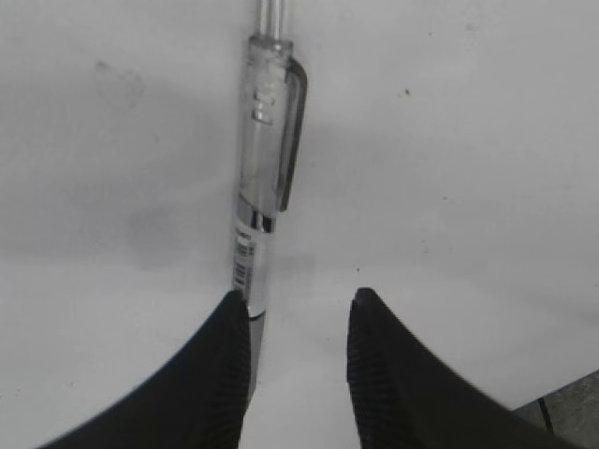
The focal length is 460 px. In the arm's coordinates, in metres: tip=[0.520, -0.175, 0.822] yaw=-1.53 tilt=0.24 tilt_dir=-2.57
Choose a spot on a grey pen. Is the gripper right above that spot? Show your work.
Grey pen: pixel (275, 81)
Spot straight below the gripper: (283, 232)
Error right in the image ~ -0.002 m
Error up in the image ~ 0.050 m
Image right, in the arm's axes = (cos(yaw), sin(yaw)) = (cos(-1.53), sin(-1.53)) = (0.041, -0.999)
Image up, in the arm's axes = (-sin(yaw), cos(yaw)) = (0.999, 0.041)
Move = error right * image right + error up * image up = -0.002 * (0.041, -0.999) + 0.050 * (0.999, 0.041) = (0.050, 0.004) m
Target = tip + move = (0.520, -0.175) + (0.050, 0.004) = (0.570, -0.171) m
Length of the move = sqrt(0.050**2 + 0.004**2) = 0.050 m
Lined up (within 0.02 m)? 0.050 >= 0.02, so no
